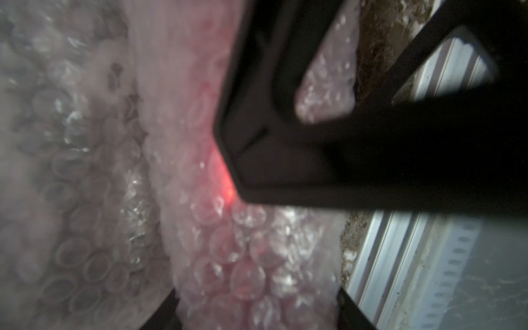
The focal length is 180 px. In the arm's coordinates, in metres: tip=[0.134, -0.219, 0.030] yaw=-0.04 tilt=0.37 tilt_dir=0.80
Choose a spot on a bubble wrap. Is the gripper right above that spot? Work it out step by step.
Bubble wrap: pixel (85, 267)
Spot straight below the gripper: (249, 243)
Offset right in the image ≈ -0.086 m
Offset up in the image ≈ 0.001 m
Image right, in the arm's axes = (cos(yaw), sin(yaw)) = (cos(-0.04), sin(-0.04)) = (0.999, -0.040)
Image up, in the arm's axes = (-sin(yaw), cos(yaw)) = (0.040, 0.999)
Move = offset right · image right + offset up · image up = -0.086 · (0.999, -0.040) + 0.001 · (0.040, 0.999) = (-0.086, 0.004) m
Goal = tip + move = (0.134, -0.219) + (-0.086, 0.004) = (0.048, -0.215) m
Length of the move = √((-0.086)² + 0.004²) = 0.086 m
Lined up (within 0.02 m)? 0.086 ≥ 0.02, so no
